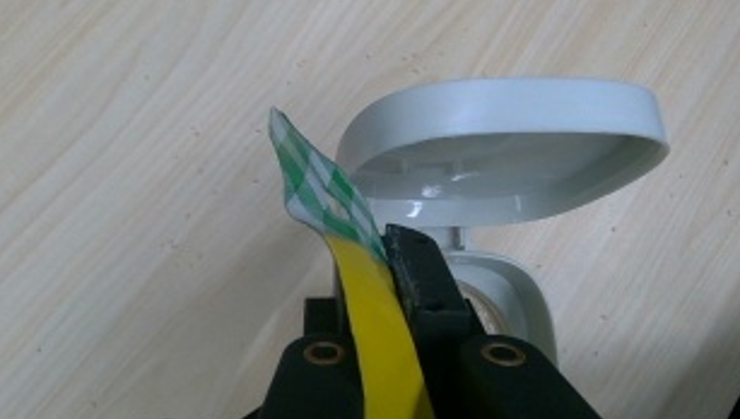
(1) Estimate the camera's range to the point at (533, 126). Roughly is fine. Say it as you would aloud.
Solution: Four inches
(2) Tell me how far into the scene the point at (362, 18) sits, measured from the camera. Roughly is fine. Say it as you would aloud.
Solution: Twelve inches
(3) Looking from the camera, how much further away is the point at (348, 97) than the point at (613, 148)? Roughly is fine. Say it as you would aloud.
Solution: Six inches
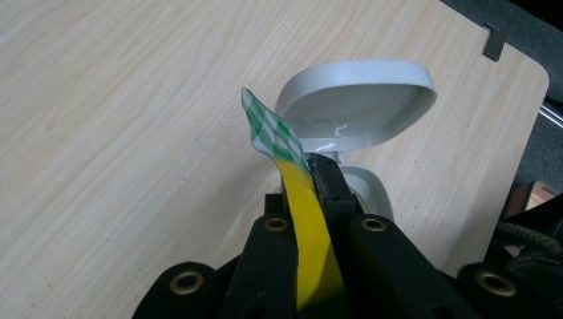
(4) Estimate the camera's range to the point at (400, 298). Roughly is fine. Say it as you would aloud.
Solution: Two inches
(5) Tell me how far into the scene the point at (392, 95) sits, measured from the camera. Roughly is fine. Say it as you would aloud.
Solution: Six inches
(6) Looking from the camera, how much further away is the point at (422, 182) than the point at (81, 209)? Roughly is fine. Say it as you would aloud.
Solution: Two inches
